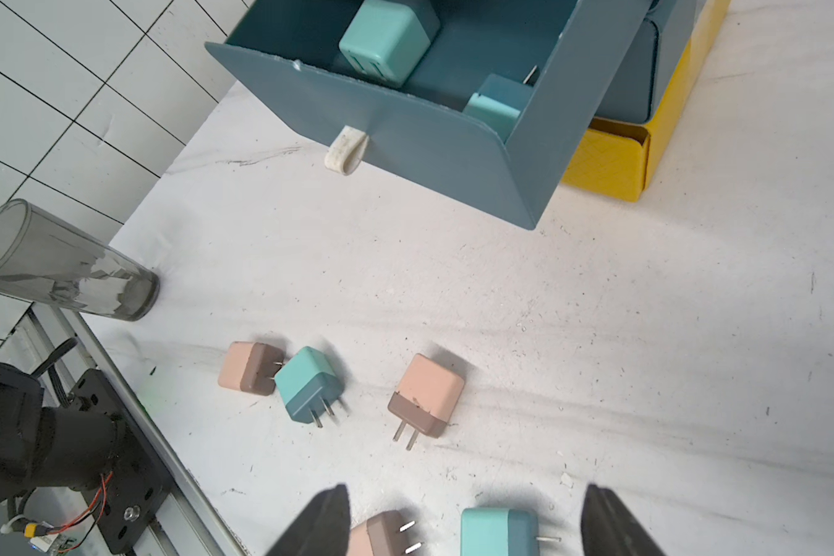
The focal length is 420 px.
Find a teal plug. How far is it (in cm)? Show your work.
Pixel: (308, 384)
Endpoints: (286, 361), (333, 416)
Apparent span = √((333 - 286)² + (416 - 361)²) = 72 px
True span ≈ 6.0 cm
Distance = focal length × true span / apparent span = 420 × 6.0 / 72 = 35.0 cm
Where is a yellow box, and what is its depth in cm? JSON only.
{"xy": [622, 149], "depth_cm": 28.8}
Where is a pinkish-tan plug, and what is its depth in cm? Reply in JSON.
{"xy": [251, 360], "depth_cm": 37.2}
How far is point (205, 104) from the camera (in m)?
0.653
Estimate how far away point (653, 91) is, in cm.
24.6
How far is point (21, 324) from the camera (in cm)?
56.4
